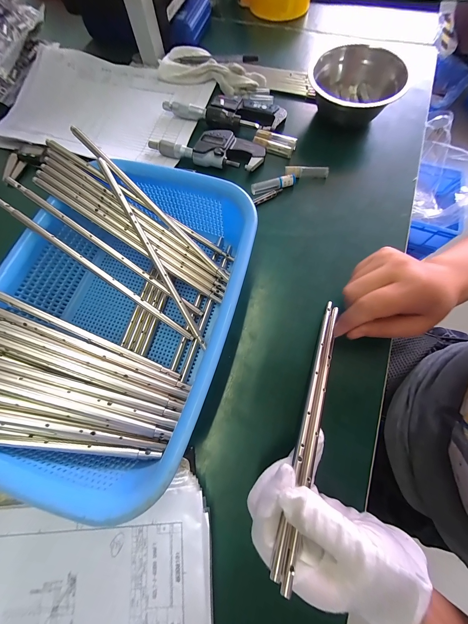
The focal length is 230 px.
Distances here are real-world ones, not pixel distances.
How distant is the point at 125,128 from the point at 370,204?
377 mm

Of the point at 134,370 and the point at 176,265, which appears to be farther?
the point at 176,265

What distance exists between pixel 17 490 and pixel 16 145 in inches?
17.78

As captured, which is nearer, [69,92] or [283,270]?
[283,270]

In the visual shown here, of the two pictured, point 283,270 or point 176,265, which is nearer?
point 176,265

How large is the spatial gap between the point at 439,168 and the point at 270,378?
3.478ft

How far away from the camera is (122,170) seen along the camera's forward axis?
24.4 cm

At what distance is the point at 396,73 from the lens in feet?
1.013

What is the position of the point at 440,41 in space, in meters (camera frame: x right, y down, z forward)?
(1.215, -1.587, 1.377)

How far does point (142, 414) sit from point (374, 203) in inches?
14.52

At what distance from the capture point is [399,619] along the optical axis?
140 millimetres

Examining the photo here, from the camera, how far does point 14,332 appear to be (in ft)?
0.637

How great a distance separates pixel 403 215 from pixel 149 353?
1.138 ft

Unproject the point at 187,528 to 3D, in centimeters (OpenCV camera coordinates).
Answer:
(-3.9, 18.0, 19.5)

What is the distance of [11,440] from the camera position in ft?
0.582

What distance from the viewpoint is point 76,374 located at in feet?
0.657

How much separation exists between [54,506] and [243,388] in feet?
0.530

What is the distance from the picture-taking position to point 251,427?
0.231 metres

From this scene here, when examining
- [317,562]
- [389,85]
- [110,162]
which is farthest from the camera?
[389,85]

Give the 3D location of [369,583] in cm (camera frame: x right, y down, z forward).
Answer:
(7.6, 15.3, 13.2)

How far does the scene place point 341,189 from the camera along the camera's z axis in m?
0.324

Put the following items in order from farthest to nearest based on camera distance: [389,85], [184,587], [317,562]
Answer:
[389,85] → [184,587] → [317,562]

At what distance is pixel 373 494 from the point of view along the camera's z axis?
317 millimetres
